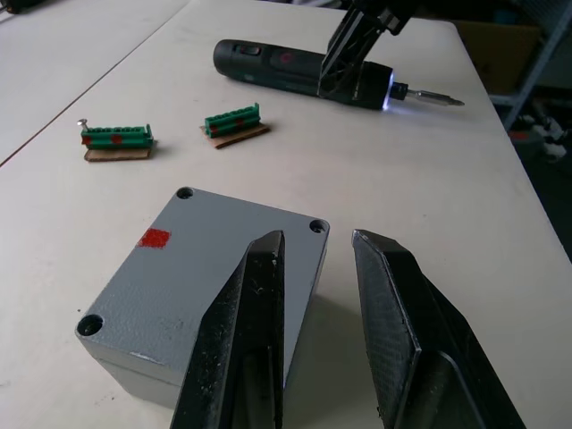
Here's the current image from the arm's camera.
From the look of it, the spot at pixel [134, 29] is forty-three centimetres from the camera.
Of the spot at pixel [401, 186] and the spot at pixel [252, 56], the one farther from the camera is the spot at pixel [252, 56].
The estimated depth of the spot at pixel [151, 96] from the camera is thirty-three centimetres.
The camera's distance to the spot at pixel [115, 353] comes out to eleven centimetres.
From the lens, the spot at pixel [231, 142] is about twenty-eight centimetres away.
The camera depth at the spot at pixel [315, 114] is thirty-two centimetres.
